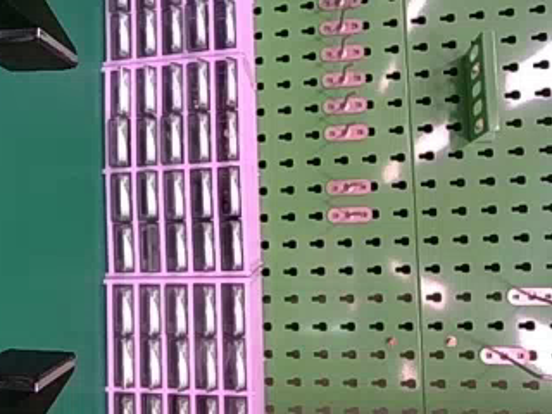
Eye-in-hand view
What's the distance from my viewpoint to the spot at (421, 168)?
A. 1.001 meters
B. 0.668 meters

B

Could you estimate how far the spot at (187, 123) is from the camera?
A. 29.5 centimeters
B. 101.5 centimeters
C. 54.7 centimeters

C

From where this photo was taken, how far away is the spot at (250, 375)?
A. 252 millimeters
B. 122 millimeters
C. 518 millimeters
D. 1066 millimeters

C

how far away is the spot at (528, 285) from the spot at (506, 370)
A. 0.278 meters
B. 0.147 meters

B

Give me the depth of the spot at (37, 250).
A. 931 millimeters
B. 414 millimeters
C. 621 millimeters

B

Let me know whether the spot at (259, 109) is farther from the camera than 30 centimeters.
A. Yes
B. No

A

